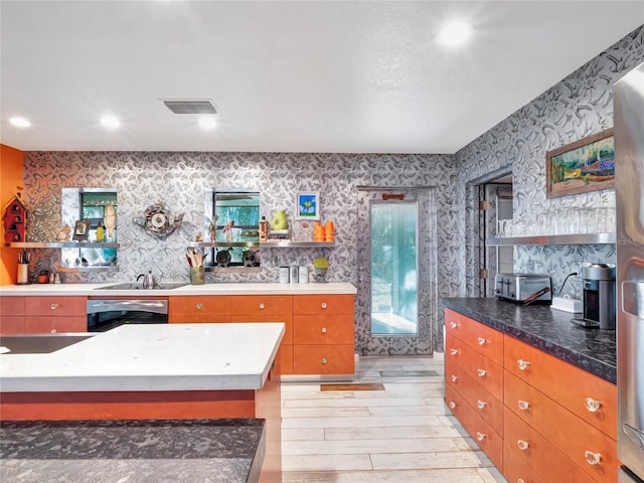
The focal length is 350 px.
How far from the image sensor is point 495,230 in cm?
393

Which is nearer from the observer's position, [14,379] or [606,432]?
[14,379]

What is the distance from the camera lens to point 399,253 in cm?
431

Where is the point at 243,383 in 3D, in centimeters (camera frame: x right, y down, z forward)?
(-25, 45, 109)

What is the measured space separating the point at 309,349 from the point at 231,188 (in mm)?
2077

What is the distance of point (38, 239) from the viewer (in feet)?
13.4

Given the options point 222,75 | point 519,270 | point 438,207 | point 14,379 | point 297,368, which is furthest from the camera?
point 438,207

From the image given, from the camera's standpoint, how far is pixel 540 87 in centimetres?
245

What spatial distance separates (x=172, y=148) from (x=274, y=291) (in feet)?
6.72

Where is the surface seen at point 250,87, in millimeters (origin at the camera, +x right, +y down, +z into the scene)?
(-512, -1098, 2459)

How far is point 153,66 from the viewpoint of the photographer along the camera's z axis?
7.18ft

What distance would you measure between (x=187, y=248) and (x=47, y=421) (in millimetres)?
3459

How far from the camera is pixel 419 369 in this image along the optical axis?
381cm

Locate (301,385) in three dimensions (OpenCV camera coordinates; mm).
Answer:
(-204, 1431, 3428)

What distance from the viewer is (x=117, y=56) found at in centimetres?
209

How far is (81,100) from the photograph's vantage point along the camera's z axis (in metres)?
2.67

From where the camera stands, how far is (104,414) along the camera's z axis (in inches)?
45.1

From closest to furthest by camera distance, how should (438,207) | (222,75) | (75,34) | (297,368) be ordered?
(75,34), (222,75), (297,368), (438,207)

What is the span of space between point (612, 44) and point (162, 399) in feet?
9.30

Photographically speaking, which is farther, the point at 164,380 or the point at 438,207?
the point at 438,207

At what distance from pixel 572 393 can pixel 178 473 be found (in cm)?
152

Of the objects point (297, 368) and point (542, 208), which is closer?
point (542, 208)

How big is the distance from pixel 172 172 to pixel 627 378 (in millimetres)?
4265
